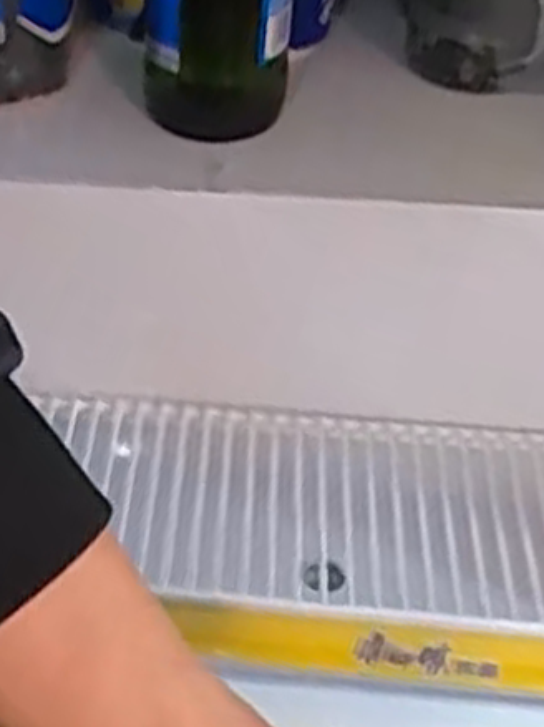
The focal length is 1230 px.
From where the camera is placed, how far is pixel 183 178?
544 millimetres

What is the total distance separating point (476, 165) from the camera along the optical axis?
0.561m

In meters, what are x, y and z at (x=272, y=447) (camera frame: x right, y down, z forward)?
(0.000, 0.040, 0.599)

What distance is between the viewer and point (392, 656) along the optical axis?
49.8 centimetres

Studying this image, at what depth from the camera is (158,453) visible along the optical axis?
60.5 cm

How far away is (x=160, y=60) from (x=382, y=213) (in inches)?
4.89

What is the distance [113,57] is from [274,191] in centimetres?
13.5

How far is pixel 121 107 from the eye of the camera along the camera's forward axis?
0.594 metres

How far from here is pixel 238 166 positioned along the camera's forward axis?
55.5cm

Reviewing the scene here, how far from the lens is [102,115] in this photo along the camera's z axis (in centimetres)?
59.3

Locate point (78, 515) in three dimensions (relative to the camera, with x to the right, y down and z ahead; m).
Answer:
(-0.057, 0.044, 0.360)

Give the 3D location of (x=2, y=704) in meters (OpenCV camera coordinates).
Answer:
(-0.075, 0.094, 0.341)

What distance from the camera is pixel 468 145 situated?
1.909ft

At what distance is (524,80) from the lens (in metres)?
0.612

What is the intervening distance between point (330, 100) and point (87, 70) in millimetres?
124
